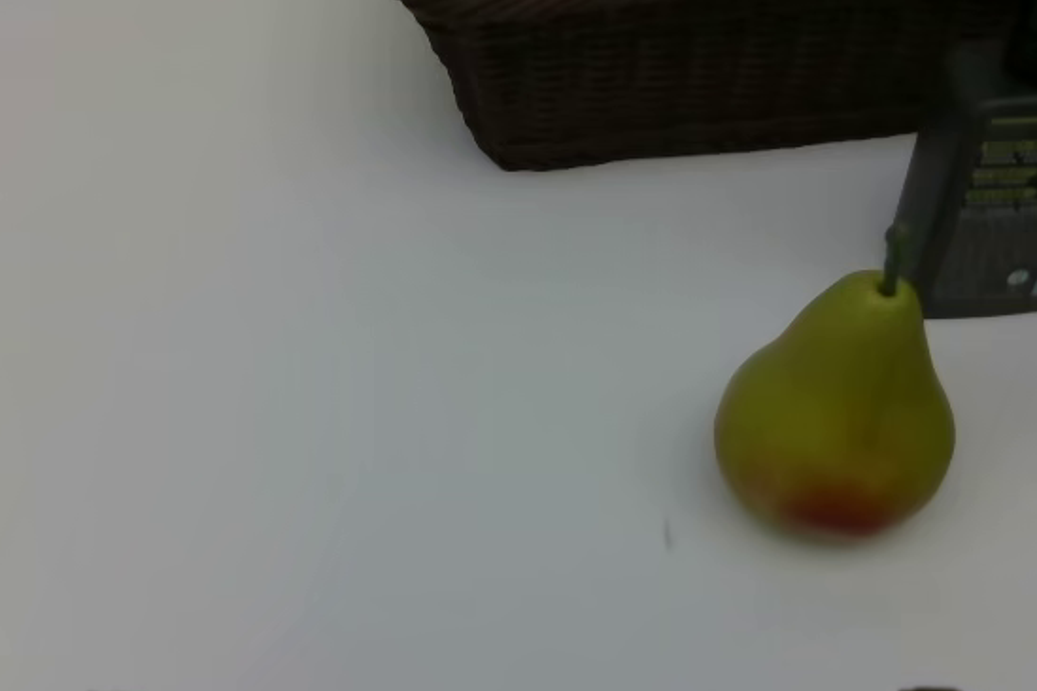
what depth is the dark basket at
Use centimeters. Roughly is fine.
Approx. 45cm
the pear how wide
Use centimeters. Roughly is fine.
Approx. 7cm
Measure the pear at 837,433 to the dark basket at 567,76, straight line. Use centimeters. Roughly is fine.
Approx. 20cm
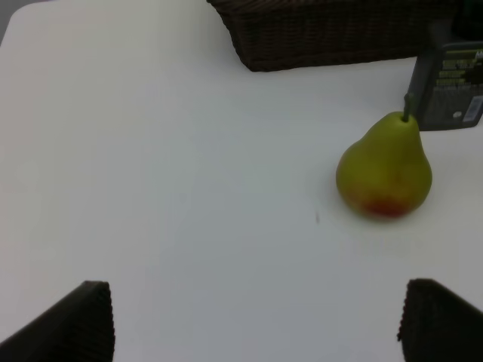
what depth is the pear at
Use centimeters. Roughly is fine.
Approx. 33cm
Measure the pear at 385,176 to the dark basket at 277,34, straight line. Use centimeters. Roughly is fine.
Approx. 20cm
